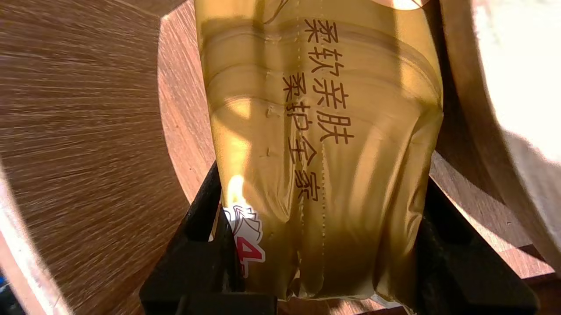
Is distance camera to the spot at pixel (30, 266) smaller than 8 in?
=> yes
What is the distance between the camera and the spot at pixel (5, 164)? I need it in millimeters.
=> Estimated at 121 mm.
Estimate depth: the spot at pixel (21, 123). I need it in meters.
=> About 0.12 m from the camera.
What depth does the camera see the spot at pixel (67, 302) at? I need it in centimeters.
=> Somewhere near 13 cm.
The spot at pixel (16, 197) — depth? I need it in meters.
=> It's roughly 0.12 m from the lens.
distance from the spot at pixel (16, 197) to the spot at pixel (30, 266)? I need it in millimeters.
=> Close to 31 mm.
